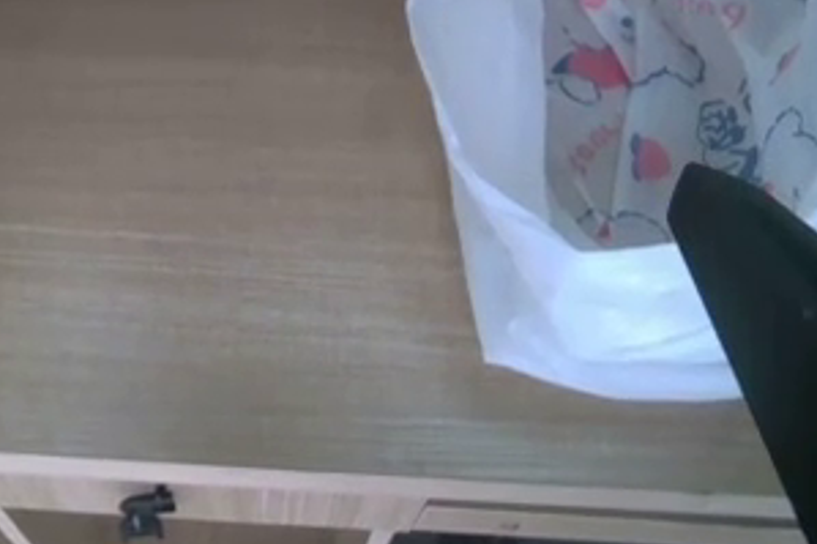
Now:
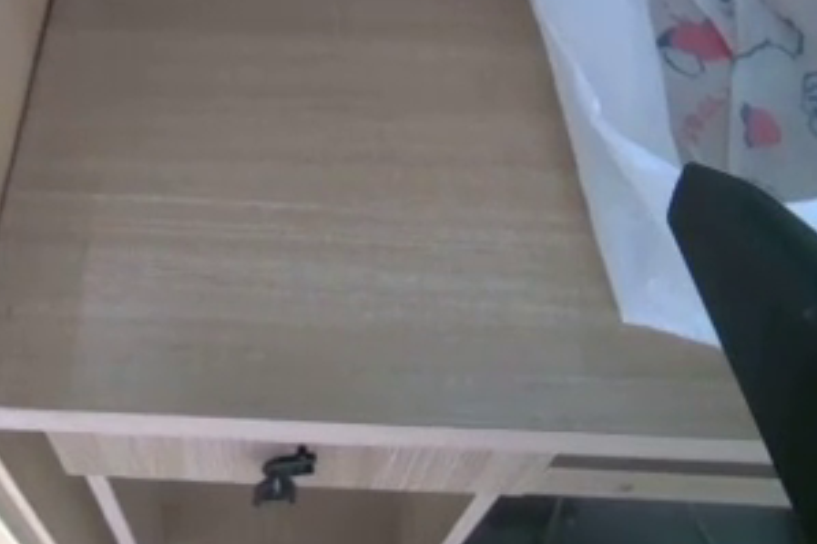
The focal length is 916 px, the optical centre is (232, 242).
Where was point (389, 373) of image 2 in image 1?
[241, 412]
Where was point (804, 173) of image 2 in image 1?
hidden
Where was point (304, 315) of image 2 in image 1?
[161, 351]
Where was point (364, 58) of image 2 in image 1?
[252, 83]
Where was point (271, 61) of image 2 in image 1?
[157, 86]
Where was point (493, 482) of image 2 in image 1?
[377, 520]
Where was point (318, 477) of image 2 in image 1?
[192, 512]
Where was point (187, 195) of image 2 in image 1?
[56, 224]
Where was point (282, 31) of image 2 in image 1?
[172, 54]
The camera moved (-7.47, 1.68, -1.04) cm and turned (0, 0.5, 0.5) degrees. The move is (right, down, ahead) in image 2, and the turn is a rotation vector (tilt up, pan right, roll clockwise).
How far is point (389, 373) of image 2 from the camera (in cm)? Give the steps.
Match in image 1: (241, 412)
Lens distortion: small
Corrected for the turn = (241, 412) rotated by (0, -0.5, -0.5) degrees = (234, 412)
Shift in x = 234 - 389 = -155 px
Pixels from centre = 234 - 232 = 2 px
Depth = (focal length * move right - pixels from centre * move ahead) / shift = (916 * (-7.47) - 2 * (-1.04)) / (-155) = (-6842.52 - (-2.08)) / (-155) = -6840.44 / (-155) = 44.1 cm
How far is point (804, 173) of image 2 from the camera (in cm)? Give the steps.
Match in image 1: hidden, so can't triangulate
Estimated depth ~ 50.2 cm
